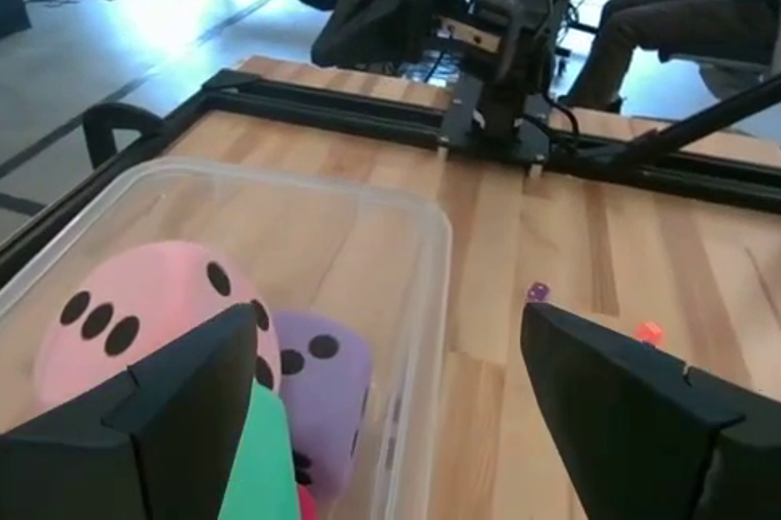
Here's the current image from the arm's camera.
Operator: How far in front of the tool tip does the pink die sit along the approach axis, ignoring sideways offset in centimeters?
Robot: 9.4 cm.
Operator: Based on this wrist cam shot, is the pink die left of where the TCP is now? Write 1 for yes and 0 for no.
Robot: 1
